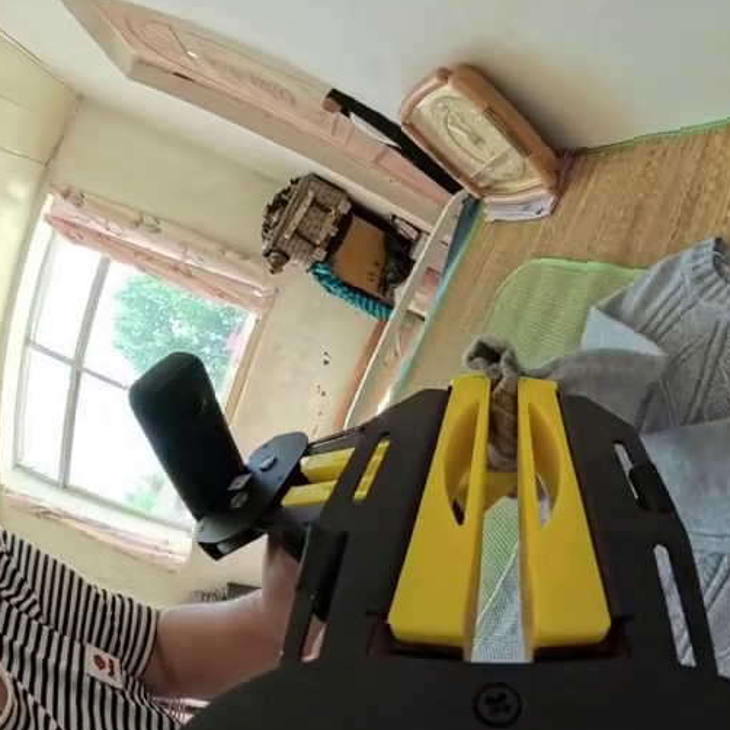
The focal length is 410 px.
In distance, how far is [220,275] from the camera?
112.40 inches

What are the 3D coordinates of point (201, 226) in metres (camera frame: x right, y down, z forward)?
(-1.192, -0.953, 2.777)

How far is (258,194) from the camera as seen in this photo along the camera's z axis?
2.796 m

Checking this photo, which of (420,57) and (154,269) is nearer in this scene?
(420,57)

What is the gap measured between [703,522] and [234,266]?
297.1cm

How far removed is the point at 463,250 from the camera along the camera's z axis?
3.446 feet

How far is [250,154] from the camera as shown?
241.5 centimetres

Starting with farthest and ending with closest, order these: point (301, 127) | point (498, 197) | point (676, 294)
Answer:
point (301, 127) > point (498, 197) > point (676, 294)

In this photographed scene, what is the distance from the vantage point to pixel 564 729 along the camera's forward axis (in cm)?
3.4

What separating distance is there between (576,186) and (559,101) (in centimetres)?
16.5

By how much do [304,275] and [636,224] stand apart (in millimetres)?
2710

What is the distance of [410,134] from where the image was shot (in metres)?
0.901

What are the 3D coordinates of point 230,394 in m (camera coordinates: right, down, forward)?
(-1.038, 0.212, 3.123)

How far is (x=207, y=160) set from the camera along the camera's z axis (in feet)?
8.824

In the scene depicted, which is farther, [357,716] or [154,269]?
[154,269]

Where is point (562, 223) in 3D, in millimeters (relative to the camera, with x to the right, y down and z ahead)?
(342, -267, 653)

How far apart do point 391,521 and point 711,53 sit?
23.43 inches

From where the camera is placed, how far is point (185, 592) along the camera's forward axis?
11.479ft

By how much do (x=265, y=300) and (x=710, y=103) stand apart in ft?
9.399

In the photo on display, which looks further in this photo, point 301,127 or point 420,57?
point 301,127

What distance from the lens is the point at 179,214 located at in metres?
2.734

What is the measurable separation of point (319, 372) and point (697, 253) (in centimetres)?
299.0

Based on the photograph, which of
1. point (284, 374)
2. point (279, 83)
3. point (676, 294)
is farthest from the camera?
point (284, 374)
